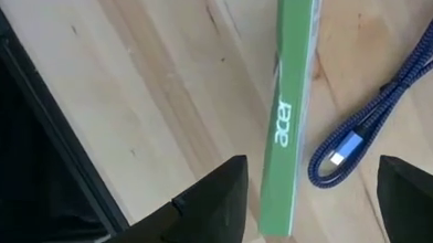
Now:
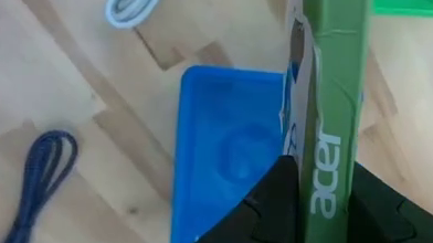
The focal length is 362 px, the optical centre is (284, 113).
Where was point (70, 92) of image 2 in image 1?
out of view
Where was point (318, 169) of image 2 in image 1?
moved
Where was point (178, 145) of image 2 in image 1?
out of view
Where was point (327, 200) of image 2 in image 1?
moved
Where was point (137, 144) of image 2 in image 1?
out of view
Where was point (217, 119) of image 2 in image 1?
out of view
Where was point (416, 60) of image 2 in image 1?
out of view
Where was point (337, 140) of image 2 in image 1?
moved
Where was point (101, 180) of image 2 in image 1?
out of view
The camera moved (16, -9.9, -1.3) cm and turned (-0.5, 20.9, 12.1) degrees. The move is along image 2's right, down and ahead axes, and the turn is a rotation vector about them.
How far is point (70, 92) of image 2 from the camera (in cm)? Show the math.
Match in image 1: out of view, so can't triangulate
Depth ~ 23.4 cm
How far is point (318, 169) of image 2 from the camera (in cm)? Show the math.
Match in image 1: it moved, so can't triangulate
Depth ~ 7.6 cm
